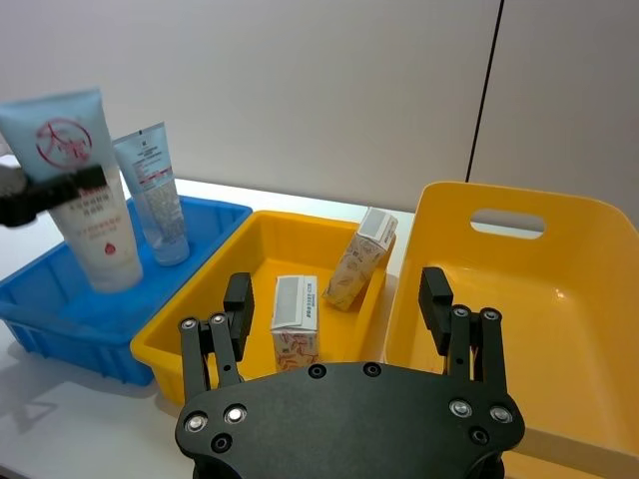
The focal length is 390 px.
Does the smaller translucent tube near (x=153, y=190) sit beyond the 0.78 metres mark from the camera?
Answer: No
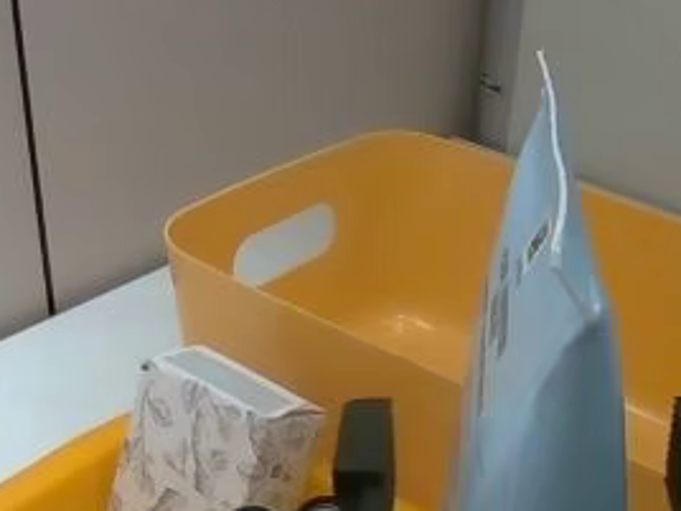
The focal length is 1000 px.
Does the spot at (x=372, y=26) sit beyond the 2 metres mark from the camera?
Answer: No
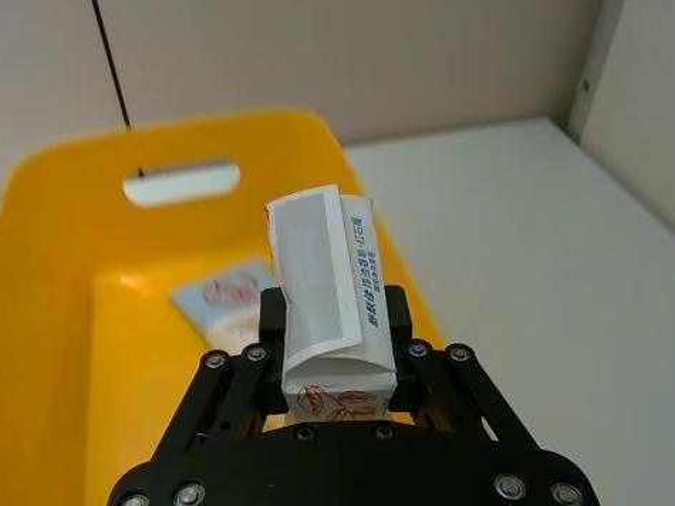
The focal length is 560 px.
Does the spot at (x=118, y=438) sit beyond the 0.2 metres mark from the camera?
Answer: Yes
